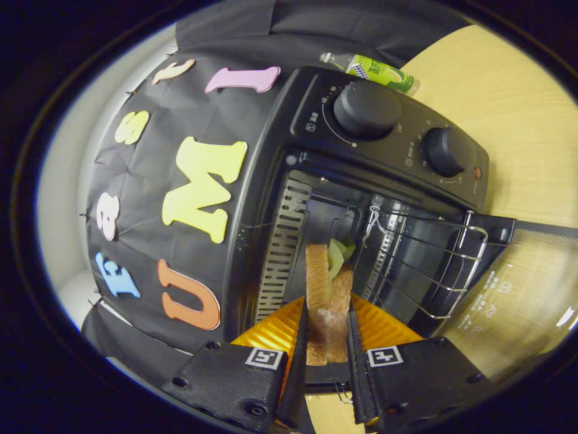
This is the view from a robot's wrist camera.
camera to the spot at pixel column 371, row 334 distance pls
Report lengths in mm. Roughly 78 mm from the viewpoint.
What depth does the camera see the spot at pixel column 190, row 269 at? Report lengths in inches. Its depth is about 22.2 in.
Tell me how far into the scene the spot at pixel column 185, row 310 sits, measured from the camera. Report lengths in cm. 56.5 cm from the camera.
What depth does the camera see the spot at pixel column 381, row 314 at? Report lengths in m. The depth is 0.098 m.
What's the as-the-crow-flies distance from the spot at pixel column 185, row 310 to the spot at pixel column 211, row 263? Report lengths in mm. Best guess: 293 mm.
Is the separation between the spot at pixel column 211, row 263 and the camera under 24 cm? no
